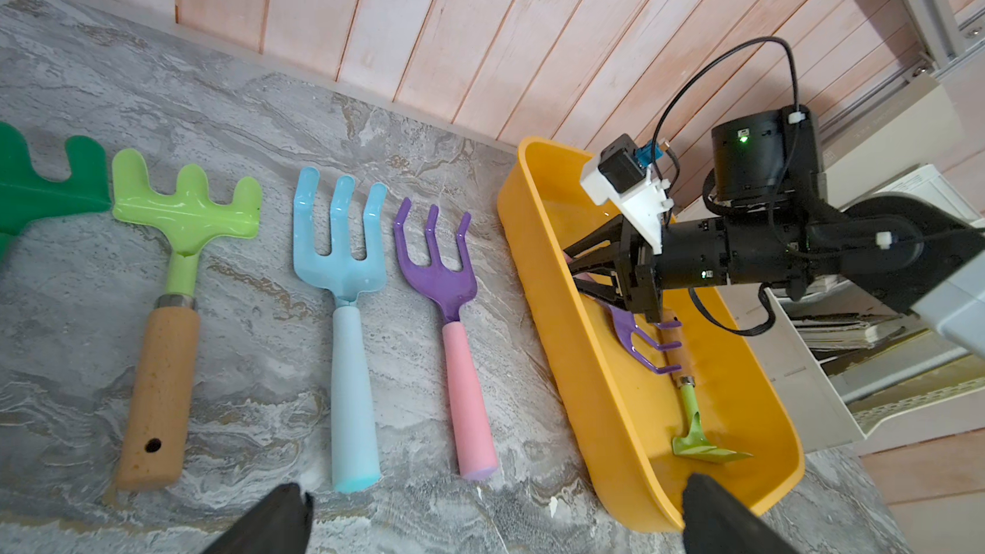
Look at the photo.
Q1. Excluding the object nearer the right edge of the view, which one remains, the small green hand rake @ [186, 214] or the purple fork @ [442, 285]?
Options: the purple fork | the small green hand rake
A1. the small green hand rake

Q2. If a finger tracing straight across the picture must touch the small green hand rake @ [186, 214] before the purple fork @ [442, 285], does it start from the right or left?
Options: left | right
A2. left

